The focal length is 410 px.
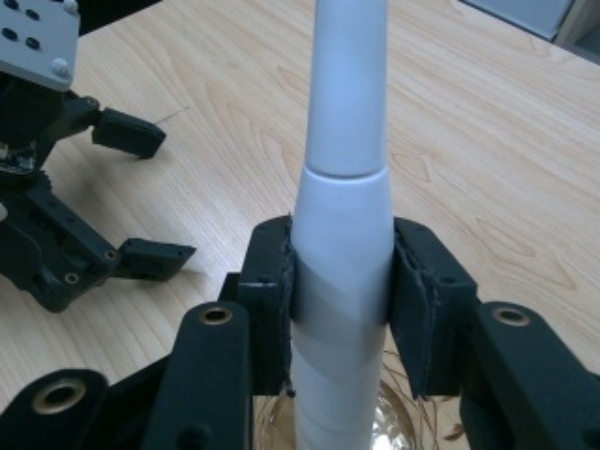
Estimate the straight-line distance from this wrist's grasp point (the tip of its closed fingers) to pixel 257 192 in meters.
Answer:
0.155

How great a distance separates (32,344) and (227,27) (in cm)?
29.2

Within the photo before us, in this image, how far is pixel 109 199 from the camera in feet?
0.862

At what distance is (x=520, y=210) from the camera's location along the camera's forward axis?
24.3 cm

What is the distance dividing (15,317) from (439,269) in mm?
234

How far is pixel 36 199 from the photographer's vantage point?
178mm

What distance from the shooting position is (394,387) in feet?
0.618

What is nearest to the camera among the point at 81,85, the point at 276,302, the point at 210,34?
the point at 276,302

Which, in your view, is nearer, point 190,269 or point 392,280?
point 392,280

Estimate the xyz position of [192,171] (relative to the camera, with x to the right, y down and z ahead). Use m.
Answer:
(-0.072, -0.036, 0.273)

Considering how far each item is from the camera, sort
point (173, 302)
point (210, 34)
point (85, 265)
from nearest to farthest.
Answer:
point (85, 265) < point (173, 302) < point (210, 34)

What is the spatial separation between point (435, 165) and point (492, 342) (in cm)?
21.8

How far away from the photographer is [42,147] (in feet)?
0.704

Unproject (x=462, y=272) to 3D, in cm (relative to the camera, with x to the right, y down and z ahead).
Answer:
(3.1, 0.9, 7.8)

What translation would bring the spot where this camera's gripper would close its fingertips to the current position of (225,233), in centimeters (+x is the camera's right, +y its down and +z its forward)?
(-5.4, -0.1, 13.2)

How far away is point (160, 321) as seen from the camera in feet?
0.707

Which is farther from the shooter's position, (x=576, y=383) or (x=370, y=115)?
(x=370, y=115)

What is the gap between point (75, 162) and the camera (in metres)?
0.282

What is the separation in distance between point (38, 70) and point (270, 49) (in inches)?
8.95

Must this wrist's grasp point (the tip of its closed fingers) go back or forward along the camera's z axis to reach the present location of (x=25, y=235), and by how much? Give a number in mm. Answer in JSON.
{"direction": "forward", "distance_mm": 54}

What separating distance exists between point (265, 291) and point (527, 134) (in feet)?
0.885

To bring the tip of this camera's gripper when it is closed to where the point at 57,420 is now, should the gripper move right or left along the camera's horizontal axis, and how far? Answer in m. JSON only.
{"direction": "left", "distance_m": 0.041}

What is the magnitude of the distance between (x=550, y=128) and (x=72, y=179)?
32.8cm

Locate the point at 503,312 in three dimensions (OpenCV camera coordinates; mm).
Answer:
(36, 15, 72)

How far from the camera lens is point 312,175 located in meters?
0.085

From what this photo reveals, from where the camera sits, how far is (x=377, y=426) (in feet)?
0.590

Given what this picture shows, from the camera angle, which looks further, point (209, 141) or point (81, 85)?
point (81, 85)
